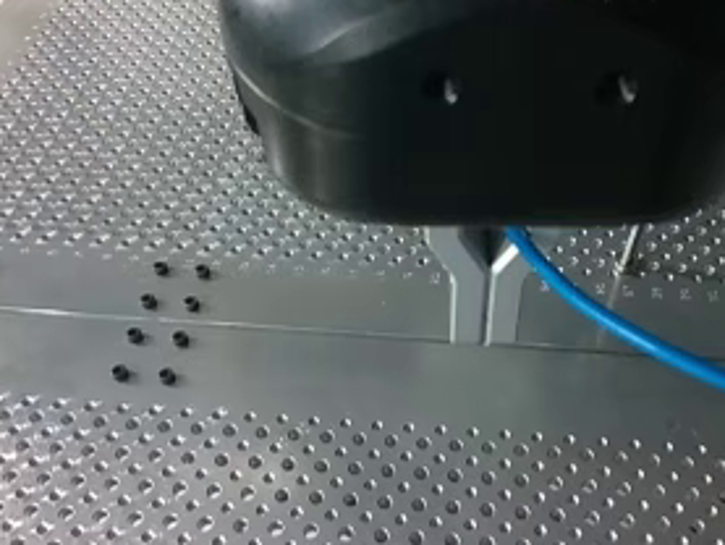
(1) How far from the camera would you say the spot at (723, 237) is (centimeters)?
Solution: The spot at (723, 237) lies at roughly 59.0 cm from the camera.
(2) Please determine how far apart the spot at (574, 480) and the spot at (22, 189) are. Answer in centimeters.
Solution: The distance separating the spot at (574, 480) and the spot at (22, 189) is roughly 47.2 cm.
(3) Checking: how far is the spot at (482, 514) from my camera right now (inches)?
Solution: From the viewpoint of this photo, the spot at (482, 514) is 17.8 in away.
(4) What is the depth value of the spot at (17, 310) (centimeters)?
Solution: From the lens, the spot at (17, 310) is about 56.9 cm away.
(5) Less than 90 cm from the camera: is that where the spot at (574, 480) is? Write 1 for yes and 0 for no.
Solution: 1
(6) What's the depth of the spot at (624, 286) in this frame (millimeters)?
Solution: Relative to the camera, the spot at (624, 286) sits at a depth of 562 mm.
